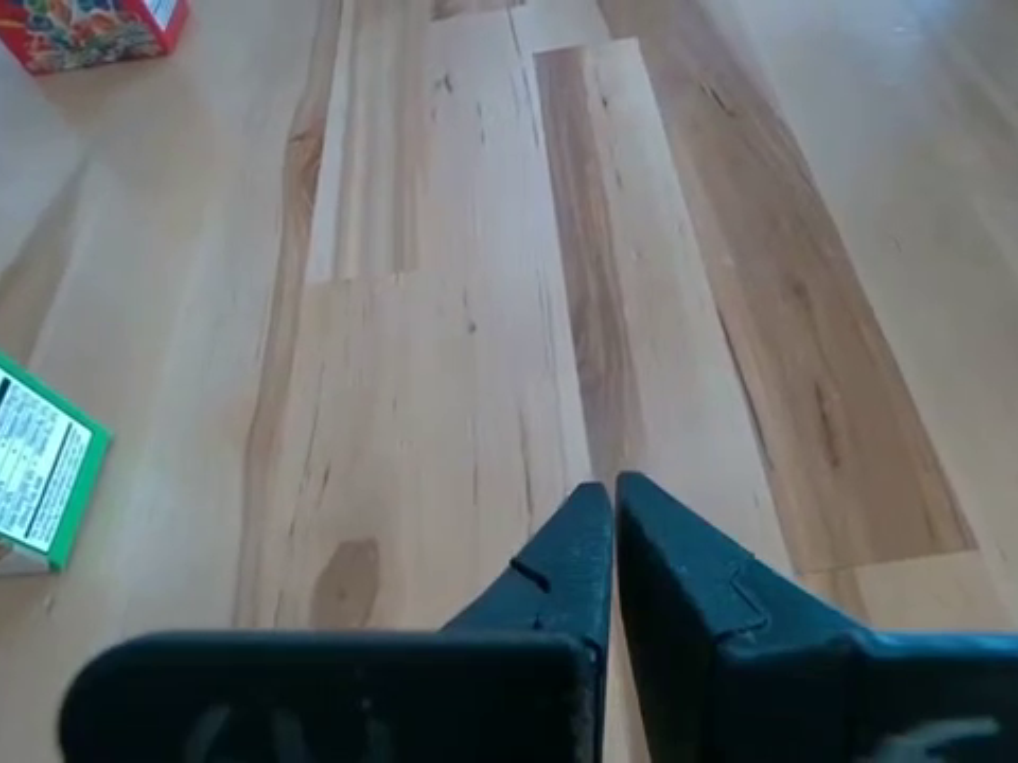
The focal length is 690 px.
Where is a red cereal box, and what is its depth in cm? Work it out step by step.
Position in the image: (64, 34)
Endpoints: (1, 37), (177, 37)
Span in pixels = 177 - 1 = 176 px
Physical span ≈ 7.7 cm
Depth = focal length · physical span / span in pixels = 690 · 7.7 / 176 = 30.2 cm
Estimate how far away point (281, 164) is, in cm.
27.0
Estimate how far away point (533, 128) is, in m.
0.264
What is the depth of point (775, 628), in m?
0.060
